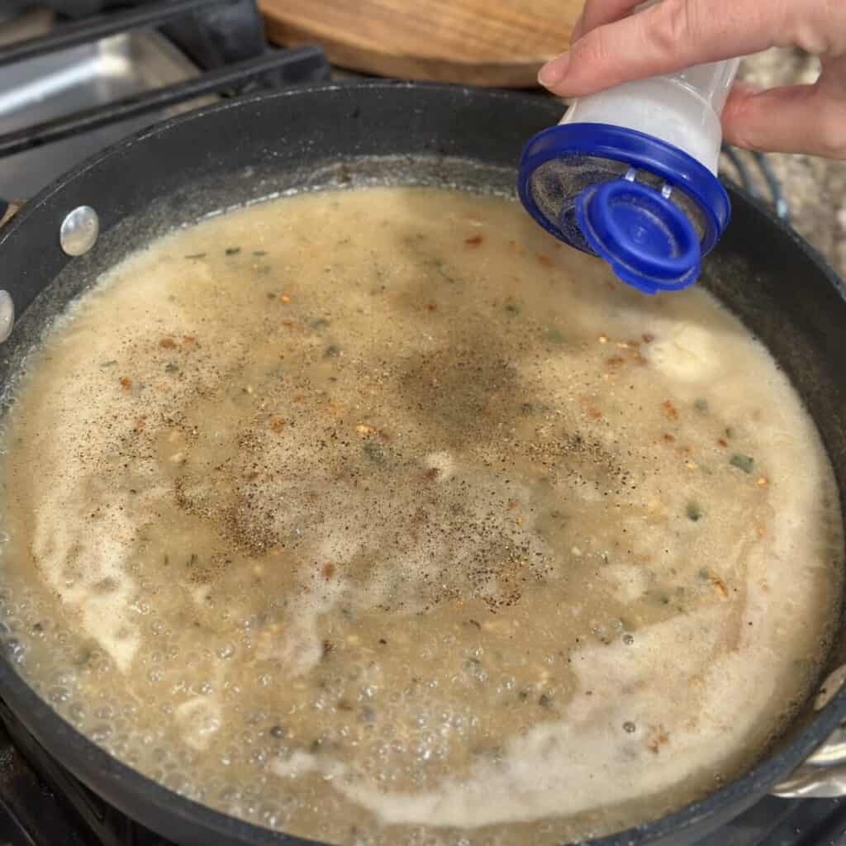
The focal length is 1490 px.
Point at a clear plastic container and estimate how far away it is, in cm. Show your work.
Pixel: (667, 108)
Edges: (567, 110), (725, 103)
Apparent span = √((725 - 567)² + (110 - 103)²) = 158 px
Real span ≈ 3.9 cm
Depth = focal length · real span / apparent span = 1490 · 3.9 / 158 = 36.8 cm
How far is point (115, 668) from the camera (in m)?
0.357
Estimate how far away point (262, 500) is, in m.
0.388
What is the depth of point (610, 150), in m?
0.351
